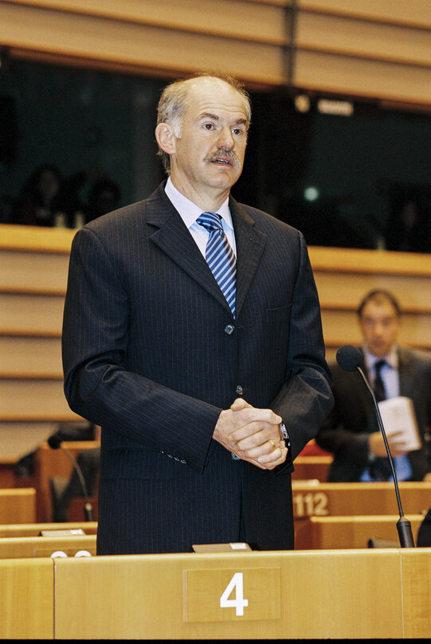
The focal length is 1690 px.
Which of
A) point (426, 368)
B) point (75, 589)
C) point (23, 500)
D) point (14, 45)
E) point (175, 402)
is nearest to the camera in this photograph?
point (75, 589)

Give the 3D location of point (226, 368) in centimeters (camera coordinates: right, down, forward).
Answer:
(2, 10, 375)

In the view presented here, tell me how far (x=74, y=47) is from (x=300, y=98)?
2.19 meters

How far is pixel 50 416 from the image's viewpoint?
12.8 metres

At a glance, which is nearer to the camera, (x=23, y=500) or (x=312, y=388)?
(x=312, y=388)

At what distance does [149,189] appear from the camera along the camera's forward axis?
12625 mm

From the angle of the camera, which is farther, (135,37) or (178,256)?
(135,37)

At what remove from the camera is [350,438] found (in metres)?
7.95

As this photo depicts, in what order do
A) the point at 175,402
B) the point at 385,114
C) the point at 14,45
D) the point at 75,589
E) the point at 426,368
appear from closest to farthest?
the point at 75,589 < the point at 175,402 < the point at 426,368 < the point at 14,45 < the point at 385,114

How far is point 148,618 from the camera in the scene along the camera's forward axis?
2.62 m

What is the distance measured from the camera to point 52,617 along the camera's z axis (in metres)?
2.59

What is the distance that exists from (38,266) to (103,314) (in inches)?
360

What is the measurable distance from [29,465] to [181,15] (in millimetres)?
3683

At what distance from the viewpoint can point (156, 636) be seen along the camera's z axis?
262 cm

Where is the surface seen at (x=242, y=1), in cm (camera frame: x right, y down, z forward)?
(21, -254, 1338)

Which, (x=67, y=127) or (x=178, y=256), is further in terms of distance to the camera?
(x=67, y=127)

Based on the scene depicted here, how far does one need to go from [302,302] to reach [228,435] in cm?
70

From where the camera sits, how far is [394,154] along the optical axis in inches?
555

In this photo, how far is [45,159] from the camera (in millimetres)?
12180

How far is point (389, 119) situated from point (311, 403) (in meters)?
10.6

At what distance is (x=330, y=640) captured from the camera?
2629 millimetres

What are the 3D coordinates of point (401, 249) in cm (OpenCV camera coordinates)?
(160, -62, 1447)

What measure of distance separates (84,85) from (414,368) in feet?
15.3
